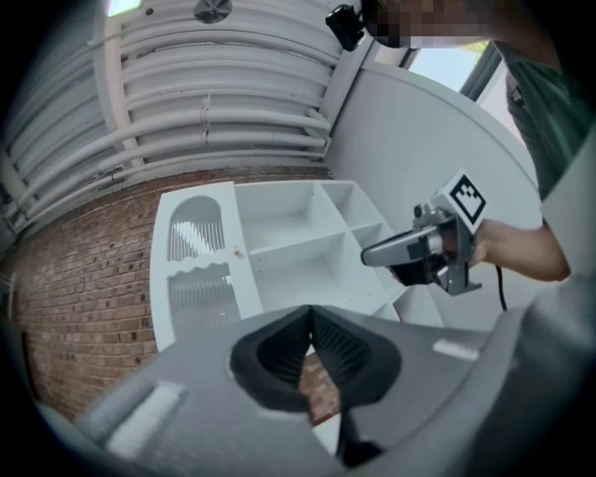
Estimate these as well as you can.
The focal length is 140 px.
Q: Locate a door and estimate the distance from the camera (m).
A: (196,270), 0.34 m
